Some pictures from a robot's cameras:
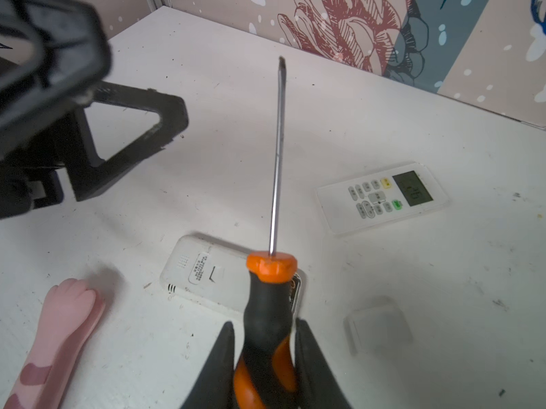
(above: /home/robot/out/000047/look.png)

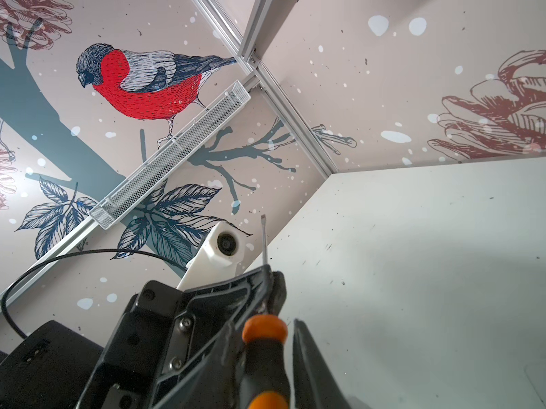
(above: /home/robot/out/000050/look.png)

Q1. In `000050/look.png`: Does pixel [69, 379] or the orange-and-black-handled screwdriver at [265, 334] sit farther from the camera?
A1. I'd go with pixel [69, 379].

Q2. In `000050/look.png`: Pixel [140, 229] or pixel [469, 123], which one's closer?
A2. Pixel [469, 123] is the nearer one.

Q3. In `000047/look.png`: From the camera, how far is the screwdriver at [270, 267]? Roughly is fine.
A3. Its depth is about 8 cm.

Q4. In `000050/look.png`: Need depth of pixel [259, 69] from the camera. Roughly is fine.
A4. Roughly 65 cm.

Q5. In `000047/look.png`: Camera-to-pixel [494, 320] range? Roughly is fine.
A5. About 21 cm.

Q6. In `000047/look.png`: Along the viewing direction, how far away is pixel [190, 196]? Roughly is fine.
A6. 28 cm.

